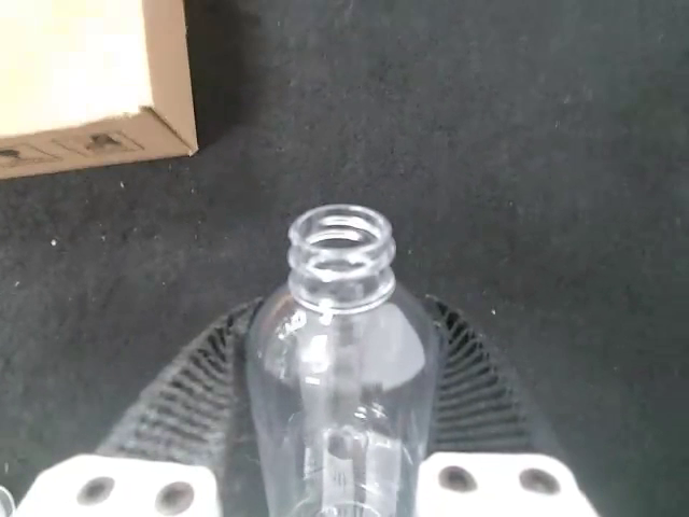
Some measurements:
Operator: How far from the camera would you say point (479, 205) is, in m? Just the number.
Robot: 0.20
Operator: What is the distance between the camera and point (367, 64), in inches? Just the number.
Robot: 8
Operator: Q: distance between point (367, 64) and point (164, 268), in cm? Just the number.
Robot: 12
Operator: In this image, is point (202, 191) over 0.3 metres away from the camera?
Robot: no
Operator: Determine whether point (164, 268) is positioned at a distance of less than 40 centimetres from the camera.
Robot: yes
